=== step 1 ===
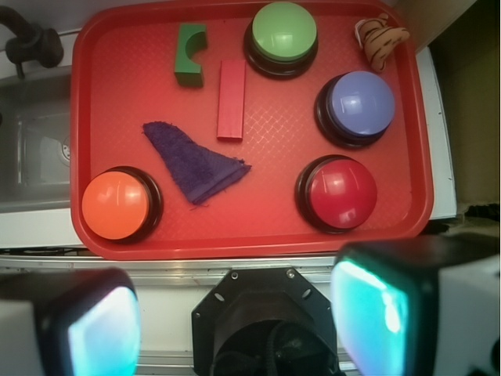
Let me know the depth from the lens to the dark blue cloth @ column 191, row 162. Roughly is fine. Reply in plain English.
The estimated depth of the dark blue cloth @ column 191, row 162 from the camera is 28 cm.
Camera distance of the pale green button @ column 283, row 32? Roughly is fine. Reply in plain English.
Relative to the camera, the pale green button @ column 283, row 32 sits at a depth of 27 cm.
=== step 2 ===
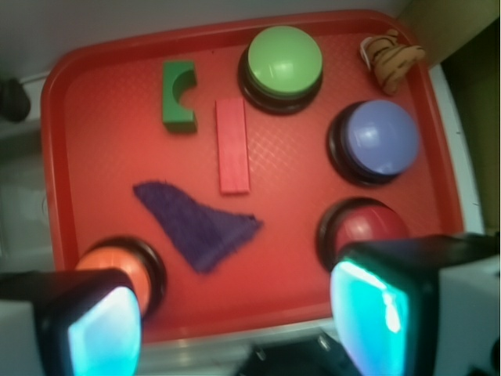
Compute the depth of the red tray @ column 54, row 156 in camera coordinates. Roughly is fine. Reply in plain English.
As far as I can tell, the red tray @ column 54, row 156 is 25 cm from the camera.
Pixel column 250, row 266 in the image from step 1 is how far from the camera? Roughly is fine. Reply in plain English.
The picture puts pixel column 250, row 266 in the image from step 1 at a depth of 28 cm.
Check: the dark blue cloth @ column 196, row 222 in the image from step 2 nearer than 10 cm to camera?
no
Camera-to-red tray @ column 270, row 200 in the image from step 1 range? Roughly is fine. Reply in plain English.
From the lens, the red tray @ column 270, row 200 in the image from step 1 is about 29 cm away.
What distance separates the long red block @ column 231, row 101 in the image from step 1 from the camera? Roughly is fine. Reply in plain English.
From the lens, the long red block @ column 231, row 101 in the image from step 1 is about 28 cm away.
